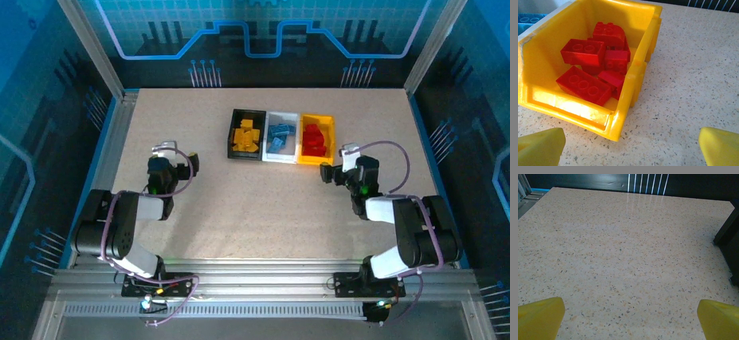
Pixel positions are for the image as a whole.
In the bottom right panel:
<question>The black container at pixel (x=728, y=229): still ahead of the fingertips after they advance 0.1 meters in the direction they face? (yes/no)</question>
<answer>Yes</answer>
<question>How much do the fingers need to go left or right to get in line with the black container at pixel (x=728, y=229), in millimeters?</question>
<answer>Looks like 169 millimeters right.</answer>
